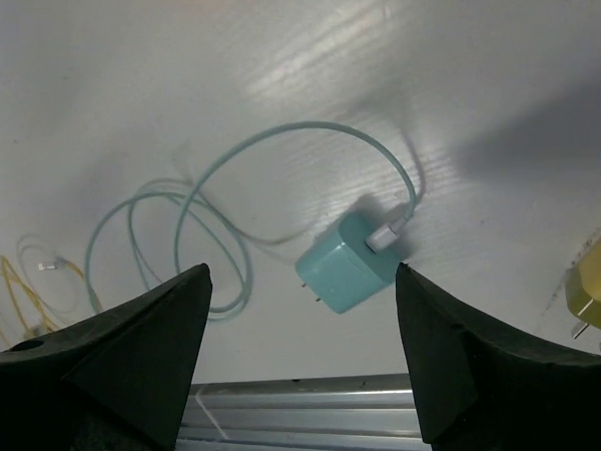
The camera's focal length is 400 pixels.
Estimate the distance from the camera to point (553, 310). Measure in m.
Answer:
Relative to the camera, point (553, 310) sits at a depth of 0.190 m.
Which one is less deep in the scene, point (281, 240) or point (263, 412)?
Answer:
Of the two, point (281, 240) and point (263, 412), the one nearest the camera is point (281, 240).
How far away from the viewer does point (382, 446) sit? Measure in m.
Answer:
The distance between the lens and point (382, 446) is 0.305 m.
Compute the depth difference, point (478, 229) minus point (89, 446). Measure in m.
Answer:
From the camera, point (478, 229) is more distant than point (89, 446) by 0.114 m.
Tell me the distance from the viewpoint to point (497, 282). Measure in m.
Answer:
The camera is separated from point (497, 282) by 0.197 m.
Any idea how far point (497, 282) is from point (281, 240)? Measure in m.
Answer:
In the real scene, point (497, 282) and point (281, 240) are separated by 0.128 m, point to point.
